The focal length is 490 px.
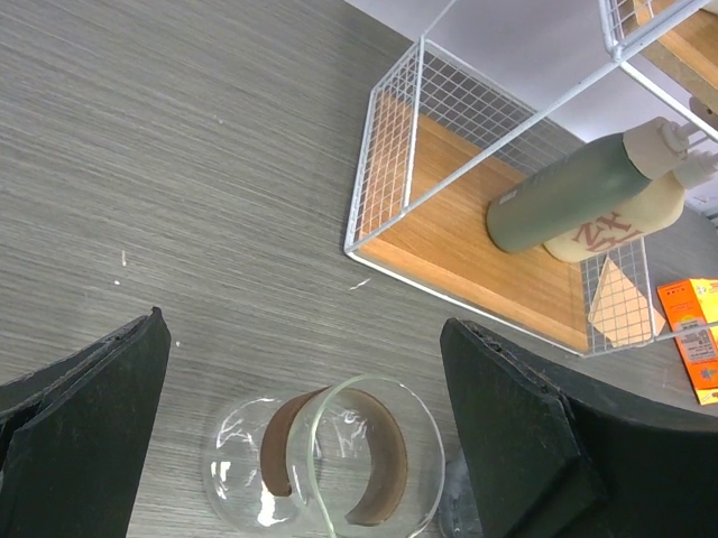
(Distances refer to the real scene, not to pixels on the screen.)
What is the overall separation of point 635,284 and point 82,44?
64.7 cm

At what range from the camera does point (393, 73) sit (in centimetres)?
49.0

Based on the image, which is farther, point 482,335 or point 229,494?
point 229,494

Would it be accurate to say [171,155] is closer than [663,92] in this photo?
No

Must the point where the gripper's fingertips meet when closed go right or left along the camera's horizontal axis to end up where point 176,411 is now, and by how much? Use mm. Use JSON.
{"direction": "left", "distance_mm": 98}

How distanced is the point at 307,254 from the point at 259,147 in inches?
3.95

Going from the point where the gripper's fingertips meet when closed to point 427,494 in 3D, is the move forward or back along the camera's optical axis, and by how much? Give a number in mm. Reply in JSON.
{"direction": "forward", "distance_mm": 83}

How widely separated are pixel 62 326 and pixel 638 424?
299 millimetres

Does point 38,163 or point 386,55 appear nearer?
point 38,163

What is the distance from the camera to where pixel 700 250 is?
31.31 inches

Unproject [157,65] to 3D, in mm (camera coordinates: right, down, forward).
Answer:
(-161, -163, 373)

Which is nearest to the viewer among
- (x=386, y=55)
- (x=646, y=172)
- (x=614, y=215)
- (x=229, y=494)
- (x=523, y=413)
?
(x=523, y=413)

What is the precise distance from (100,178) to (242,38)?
0.655 feet

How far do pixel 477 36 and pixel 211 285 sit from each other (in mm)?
437

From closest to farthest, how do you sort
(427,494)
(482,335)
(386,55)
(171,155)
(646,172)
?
(482,335), (427,494), (171,155), (646,172), (386,55)

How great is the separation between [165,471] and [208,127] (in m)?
0.26

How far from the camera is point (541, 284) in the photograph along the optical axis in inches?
20.55

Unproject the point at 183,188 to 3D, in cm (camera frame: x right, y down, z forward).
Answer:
(-13.0, -5.9, 34.9)

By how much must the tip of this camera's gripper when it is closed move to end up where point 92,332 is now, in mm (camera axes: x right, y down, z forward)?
(-147, 20, 135)

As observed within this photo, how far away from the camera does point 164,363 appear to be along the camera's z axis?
14.2cm

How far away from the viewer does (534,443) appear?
93 millimetres

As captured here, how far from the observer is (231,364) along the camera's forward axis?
12.77 inches

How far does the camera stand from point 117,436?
0.10m

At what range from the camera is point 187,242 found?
33.7cm

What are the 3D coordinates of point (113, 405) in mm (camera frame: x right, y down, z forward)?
(-55, 30, 103)

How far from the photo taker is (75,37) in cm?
34.2

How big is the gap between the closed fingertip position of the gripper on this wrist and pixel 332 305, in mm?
238
